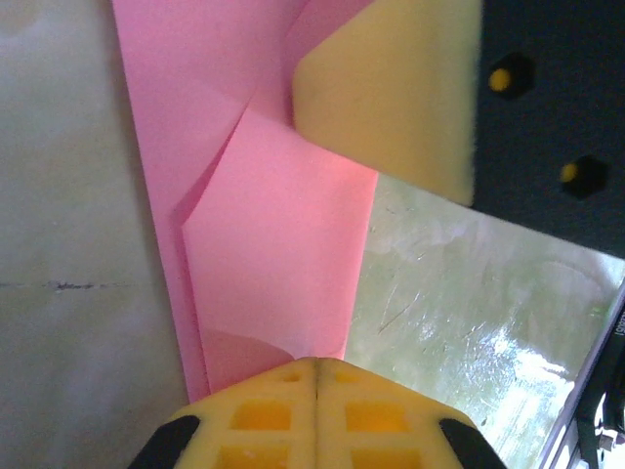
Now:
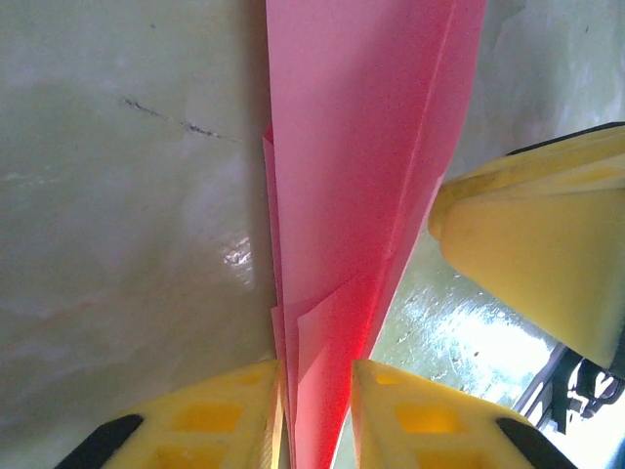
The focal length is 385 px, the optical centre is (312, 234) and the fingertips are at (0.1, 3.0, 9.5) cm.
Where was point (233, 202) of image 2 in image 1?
[140, 359]
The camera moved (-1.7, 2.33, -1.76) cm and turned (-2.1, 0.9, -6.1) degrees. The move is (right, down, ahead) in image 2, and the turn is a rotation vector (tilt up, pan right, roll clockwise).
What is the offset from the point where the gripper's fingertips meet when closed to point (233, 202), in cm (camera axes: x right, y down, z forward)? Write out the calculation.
Same point in image 1: (140, 359)
Lens distortion: small
Without the rotation = (140, 359) rotated by (2.1, -0.9, 6.1) degrees = (123, 325)
Disparity in y = 325 - 202 = 123 px
Pixels from centre = 325 - 234 = 91 px
Depth = (focal length * move down - pixels from centre * move ahead) / disparity = (385 * 2.33 - 91 * (-1.76)) / 123 = (897.05 - (-160.16)) / 123 = 1057.21 / 123 = 8.6 cm
Right of the camera = (x - centre x) * depth / focal length = (233 - 312) * 8.6 / 385 = -1.8 cm
Down from the camera = (y - centre y) * depth / focal length = (202 - 234) * 8.6 / 385 = -0.7 cm
Offset = (right, down, depth) - fingertips = (-1.8, -0.7, 8.6) - (0.1, 3.0, 9.5) = (-1.9, -3.7, -0.9) cm
Is that point where the fingertips would close? no
